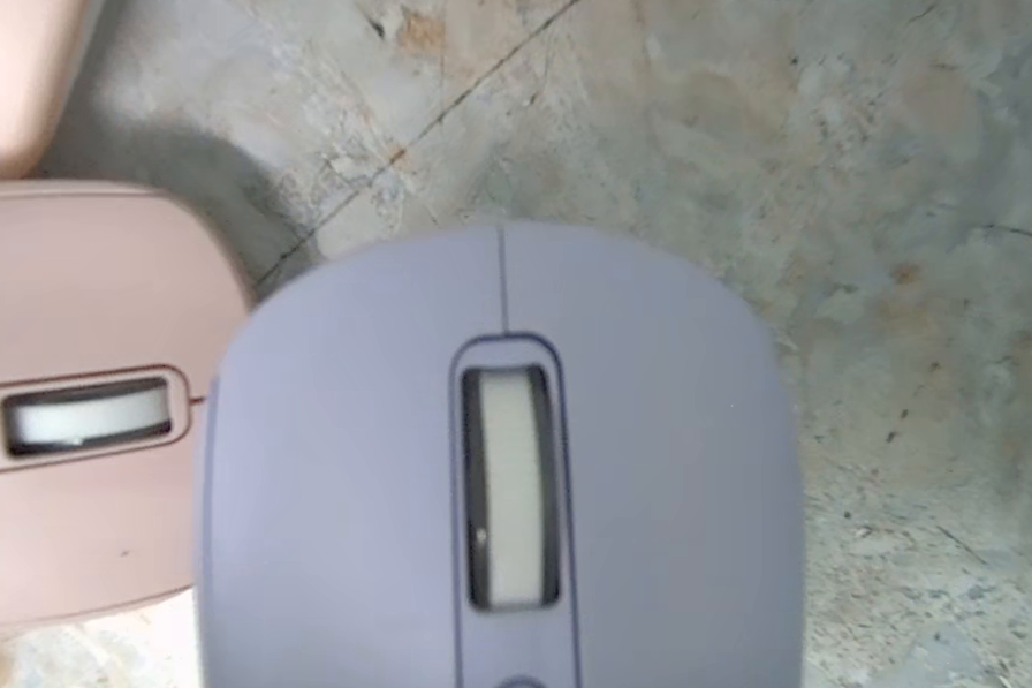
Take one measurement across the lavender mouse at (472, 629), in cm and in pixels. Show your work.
Physical size ≈ 5.7 cm
Endpoints: (200, 629), (801, 629)
Size in the image = 801 − 200 = 601 px
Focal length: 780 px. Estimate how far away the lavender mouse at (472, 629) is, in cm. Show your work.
Distance from the camera = focal length × physical size / size in the image = 780 × 5.7 / 601 = 7.4 cm
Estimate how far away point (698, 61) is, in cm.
13.2
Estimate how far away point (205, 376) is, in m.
0.108
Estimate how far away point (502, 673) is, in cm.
7.1
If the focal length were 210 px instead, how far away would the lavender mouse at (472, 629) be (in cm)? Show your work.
Distance from the camera = focal length × physical size / size in the image = 210 × 5.7 / 601 = 2.0 cm
